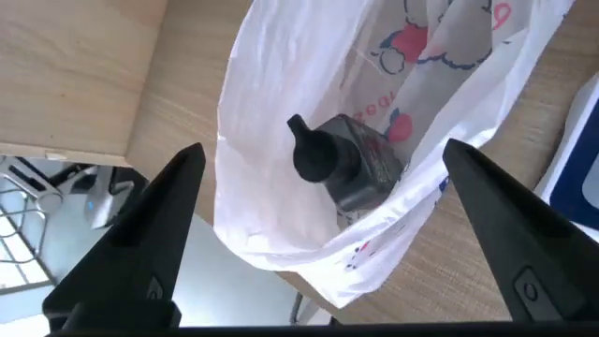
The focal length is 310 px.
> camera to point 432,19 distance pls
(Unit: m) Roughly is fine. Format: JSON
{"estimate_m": 0.26}
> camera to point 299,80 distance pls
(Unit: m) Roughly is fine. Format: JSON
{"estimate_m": 0.27}
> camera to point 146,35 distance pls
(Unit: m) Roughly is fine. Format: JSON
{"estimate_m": 0.49}
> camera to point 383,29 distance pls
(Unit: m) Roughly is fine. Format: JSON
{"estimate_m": 0.28}
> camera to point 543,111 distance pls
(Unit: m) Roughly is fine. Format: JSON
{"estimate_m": 0.22}
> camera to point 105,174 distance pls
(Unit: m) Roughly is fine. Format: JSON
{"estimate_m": 1.41}
